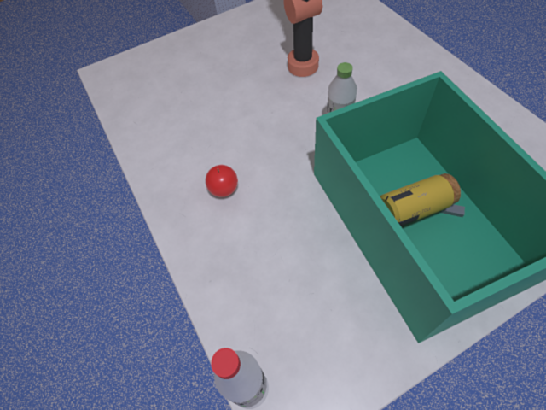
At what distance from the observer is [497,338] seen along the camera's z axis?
1.224m

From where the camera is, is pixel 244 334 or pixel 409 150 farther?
pixel 409 150

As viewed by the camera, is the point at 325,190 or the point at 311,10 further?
the point at 311,10

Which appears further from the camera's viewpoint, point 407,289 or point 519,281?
point 407,289

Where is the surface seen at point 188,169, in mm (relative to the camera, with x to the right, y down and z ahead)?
(-186, -78, 854)

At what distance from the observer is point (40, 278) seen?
144.4 cm

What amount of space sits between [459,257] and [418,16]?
6.120 feet

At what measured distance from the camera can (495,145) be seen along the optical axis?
0.648 m

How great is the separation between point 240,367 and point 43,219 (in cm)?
147.2

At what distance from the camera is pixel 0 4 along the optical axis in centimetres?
247.4

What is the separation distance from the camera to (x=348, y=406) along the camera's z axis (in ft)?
1.940

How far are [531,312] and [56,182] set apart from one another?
6.190 ft

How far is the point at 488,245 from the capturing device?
70.9 centimetres

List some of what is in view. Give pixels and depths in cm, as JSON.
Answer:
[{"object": "jar", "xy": [422, 198], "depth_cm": 68.4}]

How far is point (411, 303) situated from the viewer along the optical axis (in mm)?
595

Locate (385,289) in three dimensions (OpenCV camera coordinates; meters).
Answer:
(0.198, 0.150, 0.682)

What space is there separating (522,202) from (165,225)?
2.129 ft

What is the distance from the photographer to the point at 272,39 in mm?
1074
